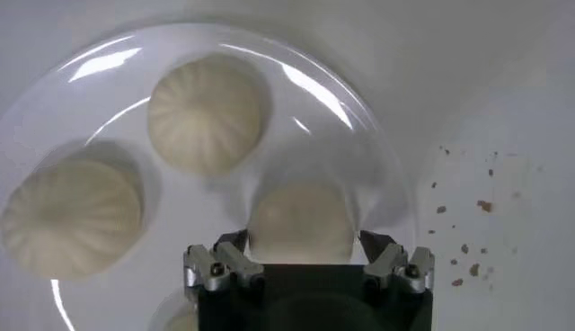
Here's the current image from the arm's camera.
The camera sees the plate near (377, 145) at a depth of 9.0 inches.
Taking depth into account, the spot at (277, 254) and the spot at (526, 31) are 11.4 inches apart.
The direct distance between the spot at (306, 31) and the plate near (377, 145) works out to 4.3 inches.
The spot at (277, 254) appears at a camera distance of 9.1 inches.
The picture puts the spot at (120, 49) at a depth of 8.3 inches.
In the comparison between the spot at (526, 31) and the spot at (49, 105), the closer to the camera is the spot at (49, 105).
